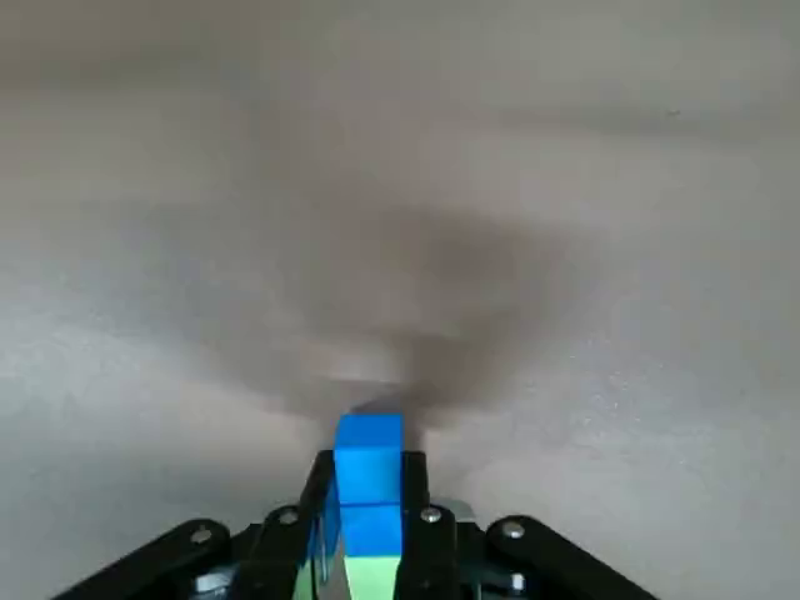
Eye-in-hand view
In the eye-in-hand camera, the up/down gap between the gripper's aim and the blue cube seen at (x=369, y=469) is 1 cm up.
